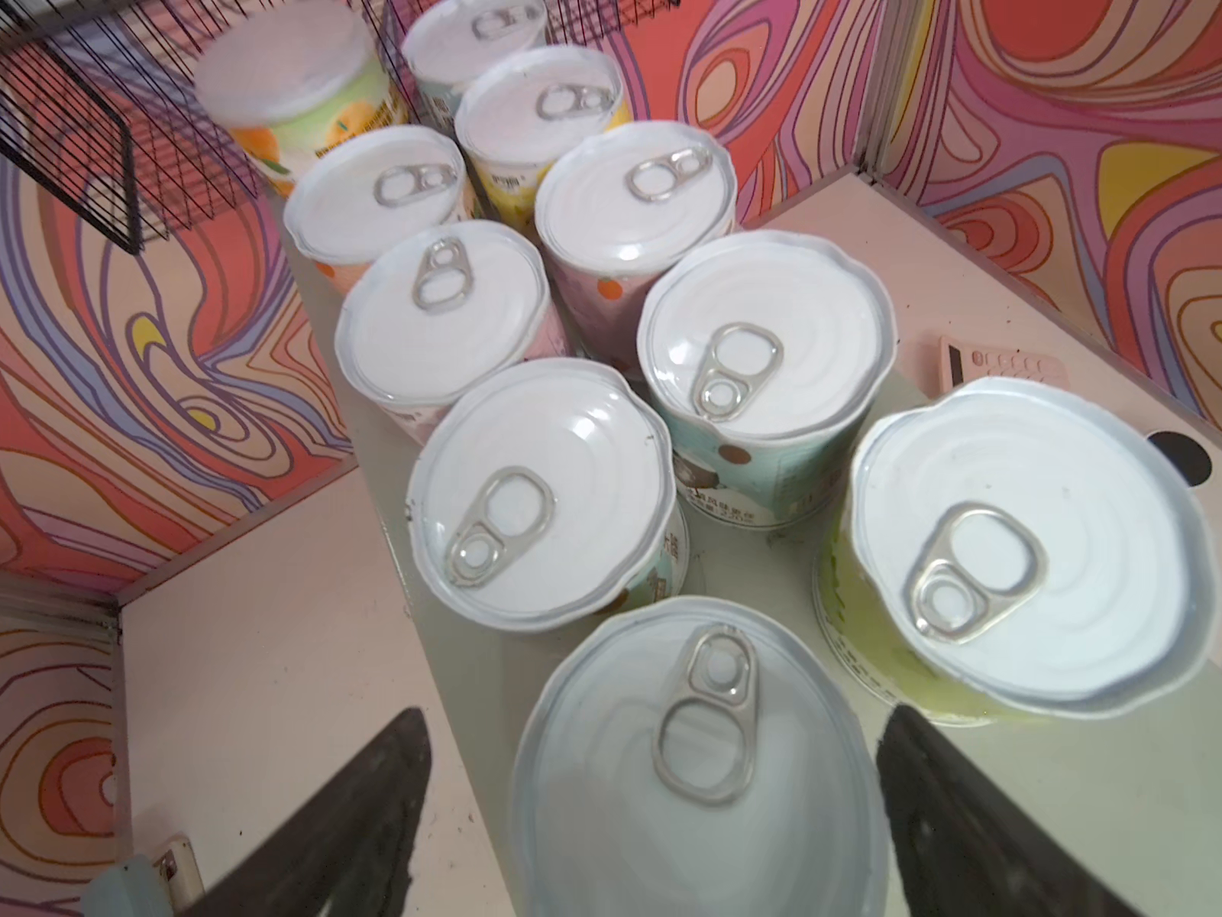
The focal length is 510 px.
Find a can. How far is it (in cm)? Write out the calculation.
Position in the image: (638, 196)
Endpoints: (570, 312), (687, 126)
Apparent size = √((687 − 570)² + (312 − 126)²) = 220 px
Physical size ≈ 8.2 cm
Depth = focal length × physical size / apparent size = 510 × 8.2 / 220 = 19.0 cm
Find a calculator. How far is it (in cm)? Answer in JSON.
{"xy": [969, 361], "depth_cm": 57.6}
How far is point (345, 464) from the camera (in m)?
0.677
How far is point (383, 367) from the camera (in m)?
0.171
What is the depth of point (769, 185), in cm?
76.0
